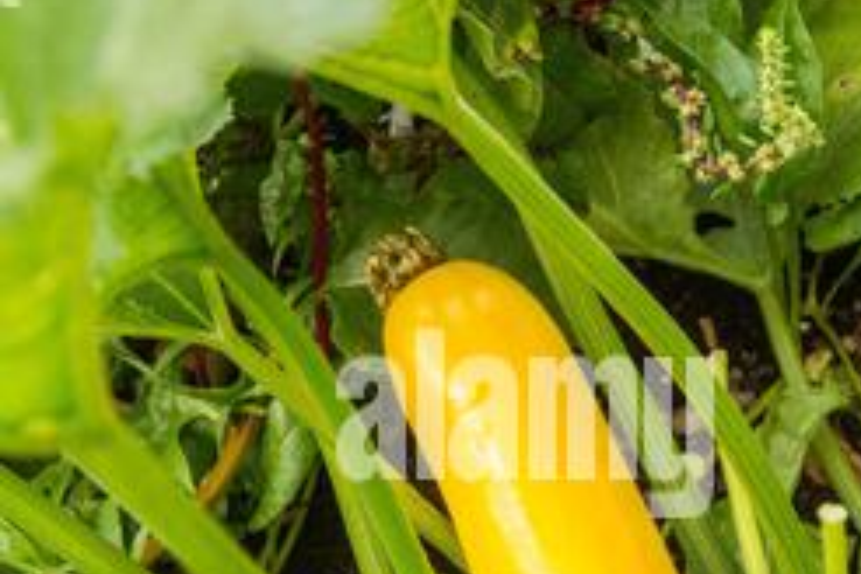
Q: Looking at this photo, what's the depth of the reddish stem at (316, 208)?
A: Seen from the camera, the reddish stem at (316, 208) lies at a depth of 110.1 cm.
Q: How wide is the reddish stem at (316, 208) from the gripper's point of view?
A: Width-wise, the reddish stem at (316, 208) comes in at 0.5 cm.
Q: The reddish stem at (316, 208) to the green stem at (736, 453), how far?
A: Measured in 3D, the distance from the reddish stem at (316, 208) to the green stem at (736, 453) is 20.4 cm.
